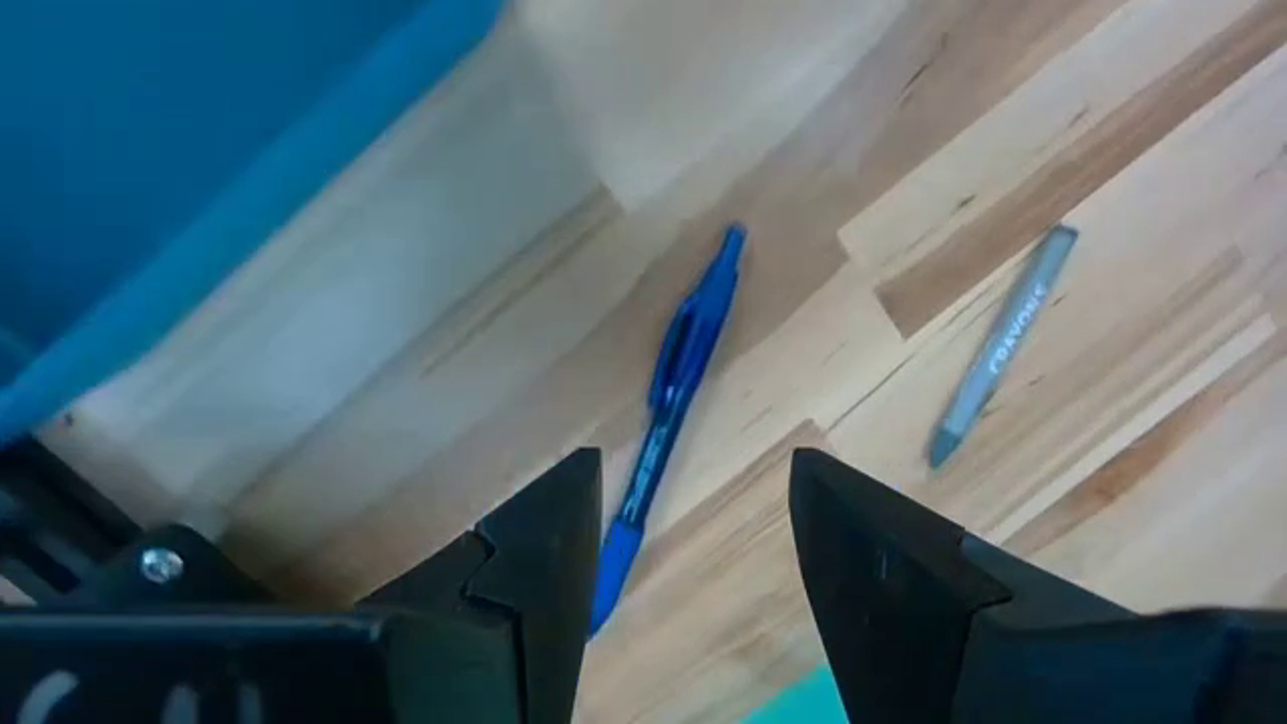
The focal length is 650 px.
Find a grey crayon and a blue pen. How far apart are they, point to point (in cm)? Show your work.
Grey crayon: at (1034, 288), depth ≈ 21.3 cm
Blue pen: at (704, 310), depth ≈ 19.8 cm
Gap across the image ≈ 11.0 cm
Depth gap = 21.3 - 19.8 = 1.5 cm
Straight-line distance = √(gap across the image² + depth gap²) = √(11.0² + 1.5²) = 11.1 cm
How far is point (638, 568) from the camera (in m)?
0.218
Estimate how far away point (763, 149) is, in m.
0.194
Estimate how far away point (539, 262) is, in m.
0.192
